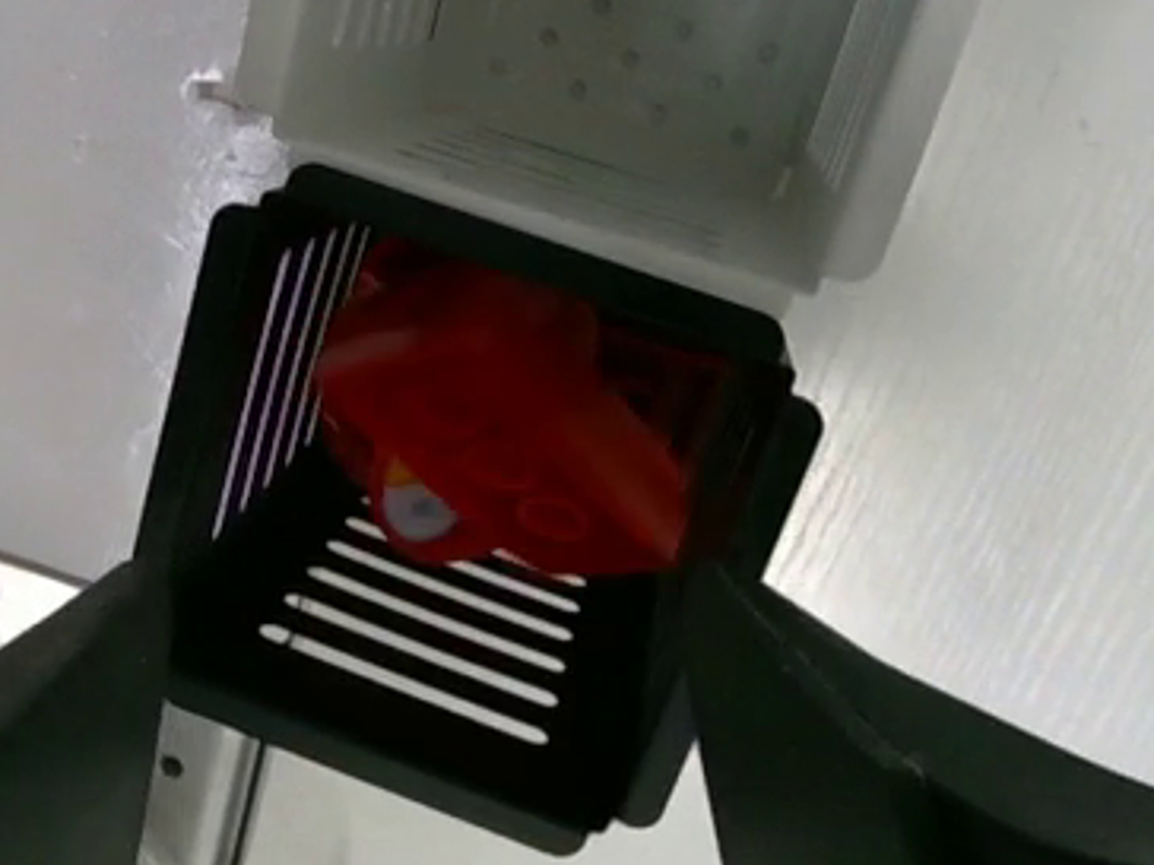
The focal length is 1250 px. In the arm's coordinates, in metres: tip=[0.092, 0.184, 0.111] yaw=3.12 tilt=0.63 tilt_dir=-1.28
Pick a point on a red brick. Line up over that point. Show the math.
Red brick: at (505, 413)
Going straight down, the gripper lands at: (502, 457)
Offset right in the picture ≈ 0.001 m
Offset up in the picture ≈ 0.008 m
Picture right, in the arm's axes = (cos(yaw), sin(yaw)) = (cos(3.12), sin(3.12)) = (-1.000, 0.022)
Picture up, in the arm's axes = (-sin(yaw), cos(yaw)) = (-0.022, -1.000)
Move = offset right × picture right + offset up × picture up = 0.001 × (-1.000, 0.022) + 0.008 × (-0.022, -1.000) = (-0.001, -0.008) m
New position = tip + move = (0.092, 0.184) + (-0.001, -0.008) = (0.091, 0.176) m
Length of the move = √((-0.001)² + (-0.008)²) = 0.008 m
Lined up already (within 0.02 m)? 0.008 < 0.02, so yes
